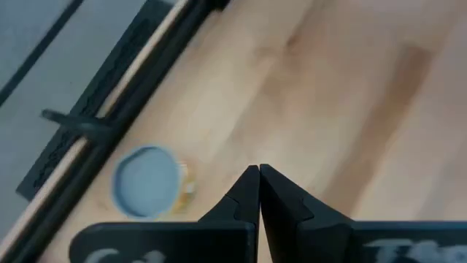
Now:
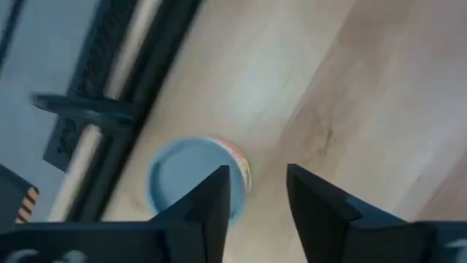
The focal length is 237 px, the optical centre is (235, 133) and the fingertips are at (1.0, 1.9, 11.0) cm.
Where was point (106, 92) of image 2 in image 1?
[98, 115]
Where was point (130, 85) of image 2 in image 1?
[116, 111]
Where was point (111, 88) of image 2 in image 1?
[101, 113]
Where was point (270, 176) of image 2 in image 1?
[208, 183]
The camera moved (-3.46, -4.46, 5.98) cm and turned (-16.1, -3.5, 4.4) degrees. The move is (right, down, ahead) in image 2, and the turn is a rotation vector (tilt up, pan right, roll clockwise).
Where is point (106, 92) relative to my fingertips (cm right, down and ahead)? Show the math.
Match in image 1: (98, 115)
Lens distortion: small
Without the rotation = (98, 115) rotated by (16.1, 3.5, -4.4) degrees = (106, 57)
Parallax in y = 57 - 92 = -35 px
Pixels from centre = 57 - 133 = -76 px
Depth = (focal length * move down - pixels from centre * move ahead) / parallax = (237 * (-4.46) - (-76) * 5.98) / (-35) = (-1057.02 - (-454.48)) / (-35) = -602.54 / (-35) = 17.2 cm
Right of the camera = (x - centre x) * depth / focal length = (106 - 235) * 17.2 / 237 = -9.4 cm
Down from the camera = (y - centre y) * depth / focal length = (92 - 133) * 17.2 / 237 = -3.0 cm
From the fingertips = (right, down, depth) - fingertips = (-9.4, -3.0, 17.2) - (1.0, 1.9, 11.0) = (-10.4, -4.9, 6.2) cm
Between the fingers? no
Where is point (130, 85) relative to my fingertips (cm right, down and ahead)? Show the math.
Match in image 1: (116, 111)
Lens distortion: small
Without the rotation = (116, 111) rotated by (16.1, 3.5, -4.4) degrees = (123, 51)
Parallax in y = 51 - 85 = -34 px
Pixels from centre = 51 - 133 = -82 px
Depth = (focal length * move down - pixels from centre * move ahead) / parallax = (237 * (-4.46) - (-82) * 5.98) / (-34) = (-1057.02 - (-490.36)) / (-34) = -566.66 / (-34) = 16.7 cm
Right of the camera = (x - centre x) * depth / focal length = (130 - 235) * 16.7 / 237 = -7.4 cm
Down from the camera = (y - centre y) * depth / focal length = (85 - 133) * 16.7 / 237 = -3.4 cm
From the fingertips = (right, down, depth) - fingertips = (-7.4, -3.4, 16.7) - (1.0, 1.9, 11.0) = (-8.4, -5.3, 5.7) cm
Between the fingers? no
